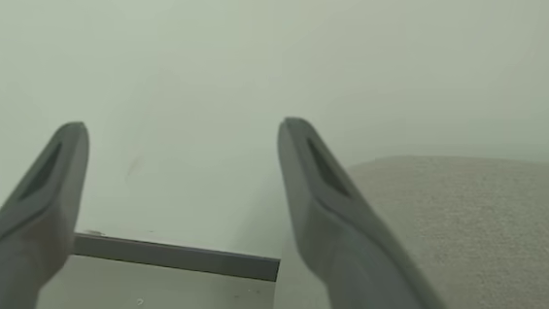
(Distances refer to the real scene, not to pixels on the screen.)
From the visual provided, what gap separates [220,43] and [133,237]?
336 mm

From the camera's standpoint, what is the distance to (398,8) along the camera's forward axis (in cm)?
48.9

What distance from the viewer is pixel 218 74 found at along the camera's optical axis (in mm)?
533

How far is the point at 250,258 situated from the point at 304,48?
33.0cm

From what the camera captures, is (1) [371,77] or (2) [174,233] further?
(2) [174,233]

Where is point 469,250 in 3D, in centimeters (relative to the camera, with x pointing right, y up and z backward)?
(12.1, -6.0, -34.7)

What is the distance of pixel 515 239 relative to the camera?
355 millimetres

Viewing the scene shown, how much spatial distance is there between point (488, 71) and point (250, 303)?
1.381 feet

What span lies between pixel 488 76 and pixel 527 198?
178 mm

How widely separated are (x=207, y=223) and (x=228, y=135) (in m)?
0.150

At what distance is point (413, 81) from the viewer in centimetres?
53.7

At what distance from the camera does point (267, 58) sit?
20.52 inches

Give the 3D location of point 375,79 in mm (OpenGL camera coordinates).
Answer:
(103, 79, -536)

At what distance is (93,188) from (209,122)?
0.202 meters

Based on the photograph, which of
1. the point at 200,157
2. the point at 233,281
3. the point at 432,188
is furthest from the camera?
the point at 233,281

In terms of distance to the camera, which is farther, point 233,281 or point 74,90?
point 233,281

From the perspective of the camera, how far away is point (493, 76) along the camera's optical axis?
20.99 inches

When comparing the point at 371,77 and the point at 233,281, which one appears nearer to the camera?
the point at 371,77

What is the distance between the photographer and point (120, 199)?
2.130 feet

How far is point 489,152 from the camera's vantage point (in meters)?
0.590

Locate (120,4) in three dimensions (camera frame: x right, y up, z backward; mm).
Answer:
(-158, 159, -482)

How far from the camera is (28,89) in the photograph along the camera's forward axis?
54.4 centimetres

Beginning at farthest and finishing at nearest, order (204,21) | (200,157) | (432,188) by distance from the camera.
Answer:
1. (200,157)
2. (204,21)
3. (432,188)
